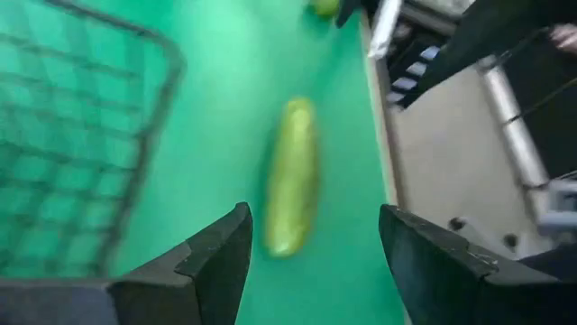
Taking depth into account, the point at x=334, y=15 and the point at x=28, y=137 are 411mm apart.
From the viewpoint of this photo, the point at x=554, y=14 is 144mm away.
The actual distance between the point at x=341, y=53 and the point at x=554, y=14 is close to 295mm.
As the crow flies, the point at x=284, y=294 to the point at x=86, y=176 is 187mm.
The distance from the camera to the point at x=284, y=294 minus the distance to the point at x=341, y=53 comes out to -173mm.
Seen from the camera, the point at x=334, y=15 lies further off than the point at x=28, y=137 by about 226mm.
